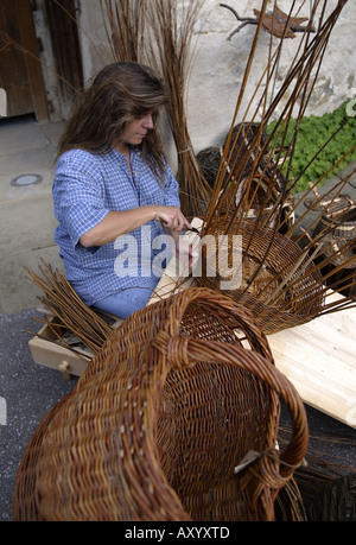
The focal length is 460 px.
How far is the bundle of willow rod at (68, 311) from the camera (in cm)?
155.0
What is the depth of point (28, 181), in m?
3.174
